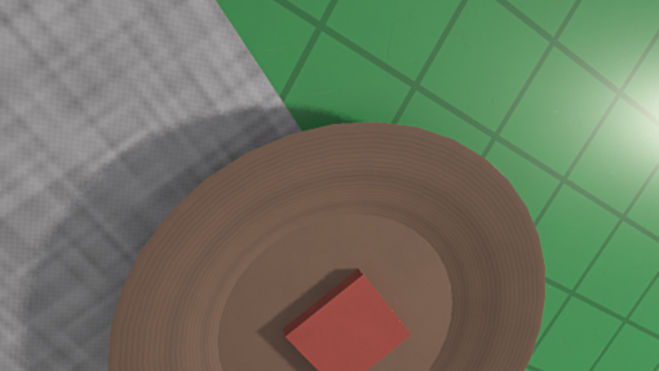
**Which is at a greater distance from the camera, the point at (x=0, y=85) or the plate at (x=304, y=246)?**
the plate at (x=304, y=246)

**I want the one farther from the camera, the point at (x=27, y=61) or the tile at (x=346, y=331).**
the tile at (x=346, y=331)

**The point at (x=482, y=229) closer than the point at (x=80, y=272)? (yes/no)**
no

